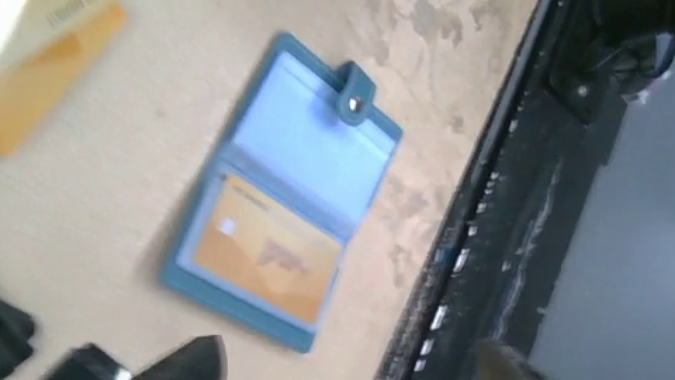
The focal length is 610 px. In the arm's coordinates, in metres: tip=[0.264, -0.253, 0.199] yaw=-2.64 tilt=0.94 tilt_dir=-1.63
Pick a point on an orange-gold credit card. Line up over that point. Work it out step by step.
Orange-gold credit card: pixel (263, 251)
Where the gripper would land: (129, 268)
Gap right in the picture ~ 0.069 m
Gap up in the picture ~ 0.007 m
Picture right, in the arm's axes = (cos(yaw), sin(yaw)) = (cos(-2.64), sin(-2.64)) = (-0.877, -0.481)
Picture up, in the arm's axes = (-sin(yaw), cos(yaw)) = (0.481, -0.877)
Move = gap right * picture right + gap up * picture up = 0.069 * (-0.877, -0.481) + 0.007 * (0.481, -0.877) = (-0.057, -0.039) m
New position = tip + move = (0.264, -0.253) + (-0.057, -0.039) = (0.207, -0.292) m
Distance to move = sqrt((-0.057)**2 + (-0.039)**2) = 0.069 m
Already lined up (within 0.02 m)? 0.069 >= 0.02, so no
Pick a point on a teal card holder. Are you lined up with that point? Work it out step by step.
Teal card holder: pixel (310, 142)
Where the gripper would land: (129, 268)
Gap right in the picture ~ 0.100 m
Gap up in the picture ~ 0.068 m
Picture right, in the arm's axes = (cos(yaw), sin(yaw)) = (cos(-2.64), sin(-2.64)) = (-0.877, -0.481)
Picture up, in the arm's axes = (-sin(yaw), cos(yaw)) = (0.481, -0.877)
Move = gap right * picture right + gap up * picture up = 0.100 * (-0.877, -0.481) + 0.068 * (0.481, -0.877) = (-0.055, -0.108) m
New position = tip + move = (0.264, -0.253) + (-0.055, -0.108) = (0.209, -0.361) m
Distance to move = sqrt((-0.055)**2 + (-0.108)**2) = 0.121 m
Lined up (within 0.02 m)? 0.121 >= 0.02, so no
